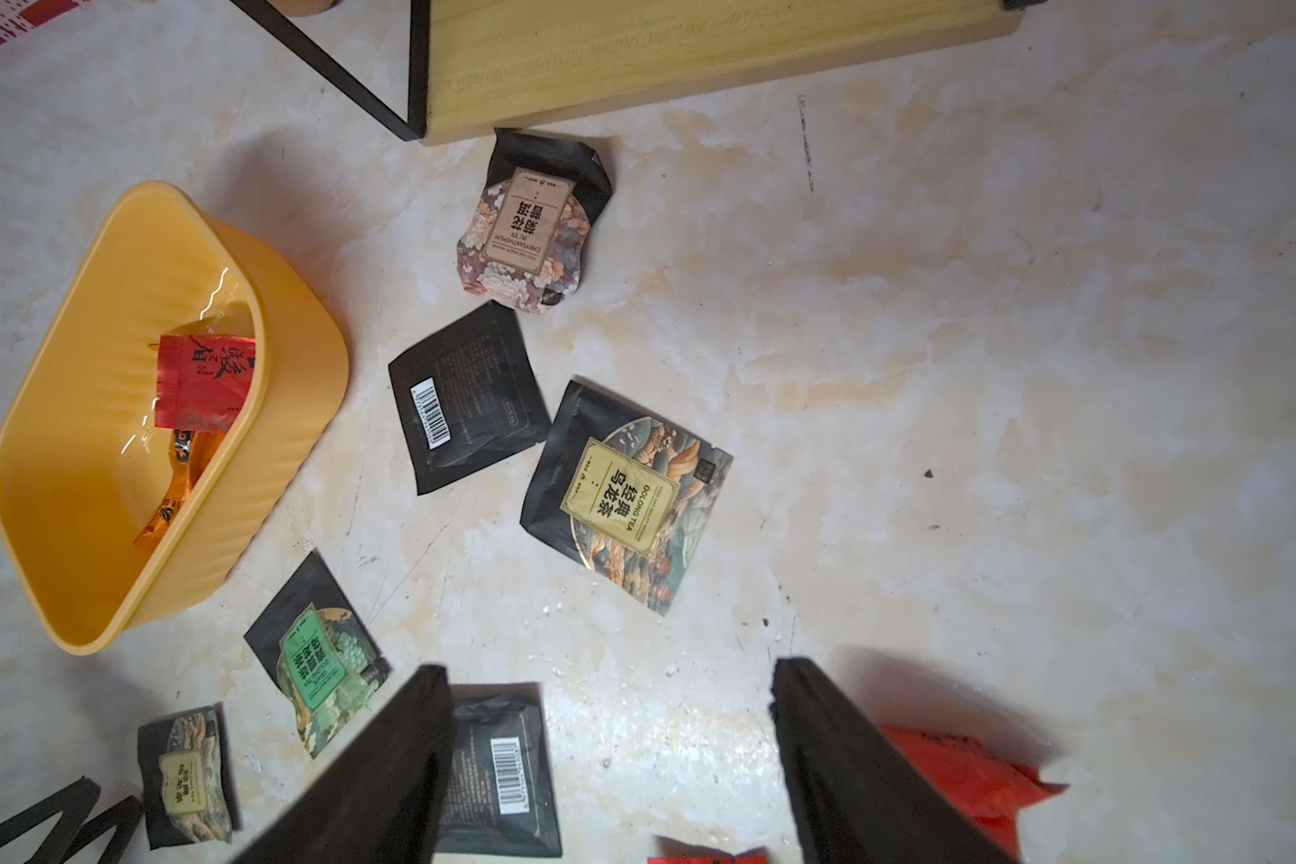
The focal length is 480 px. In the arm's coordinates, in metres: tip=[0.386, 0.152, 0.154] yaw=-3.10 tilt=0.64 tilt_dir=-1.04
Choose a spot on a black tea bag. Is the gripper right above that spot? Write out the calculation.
Black tea bag: at (468, 397)
Spot straight below the gripper: (710, 571)
Offset right in the picture ≈ -0.132 m
Offset up in the picture ≈ 0.083 m
Picture right, in the arm's axes = (cos(yaw), sin(yaw)) = (cos(-3.10), sin(-3.10)) = (-0.999, -0.042)
Picture up, in the arm's axes = (-sin(yaw), cos(yaw)) = (0.042, -0.999)
Move = offset right * picture right + offset up * picture up = -0.132 * (-0.999, -0.042) + 0.083 * (0.042, -0.999) = (0.135, -0.077) m
Target = tip + move = (0.386, 0.152) + (0.135, -0.077) = (0.521, 0.075) m
Length of the move = sqrt(0.135^2 + (-0.077)^2) = 0.155 m
Lined up (within 0.02 m)? 0.155 >= 0.02, so no
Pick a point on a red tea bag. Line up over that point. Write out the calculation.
Red tea bag: at (204, 364)
Spot straight below the gripper: (710, 571)
Offset right in the picture ≈ -0.301 m
Offset up in the picture ≈ 0.105 m
Picture right, in the arm's axes = (cos(yaw), sin(yaw)) = (cos(-3.10), sin(-3.10)) = (-0.999, -0.042)
Picture up, in the arm's axes = (-sin(yaw), cos(yaw)) = (0.042, -0.999)
Move = offset right * picture right + offset up * picture up = -0.301 * (-0.999, -0.042) + 0.105 * (0.042, -0.999) = (0.305, -0.092) m
Target = tip + move = (0.386, 0.152) + (0.305, -0.092) = (0.691, 0.060) m
Length of the move = sqrt(0.305^2 + (-0.092)^2) = 0.319 m
Lined up already (within 0.02 m)? 0.319 >= 0.02, so no
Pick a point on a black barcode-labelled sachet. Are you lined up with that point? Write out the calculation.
Black barcode-labelled sachet: at (506, 754)
Spot straight below the gripper: (710, 571)
Offset right in the picture ≈ -0.109 m
Offset up in the picture ≈ -0.097 m
Picture right, in the arm's axes = (cos(yaw), sin(yaw)) = (cos(-3.10), sin(-3.10)) = (-0.999, -0.042)
Picture up, in the arm's axes = (-sin(yaw), cos(yaw)) = (0.042, -0.999)
Move = offset right * picture right + offset up * picture up = -0.109 * (-0.999, -0.042) + (-0.097) * (0.042, -0.999) = (0.105, 0.101) m
Target = tip + move = (0.386, 0.152) + (0.105, 0.101) = (0.491, 0.253) m
Length of the move = sqrt(0.105^2 + 0.101^2) = 0.146 m
Lined up (within 0.02 m)? 0.146 >= 0.02, so no
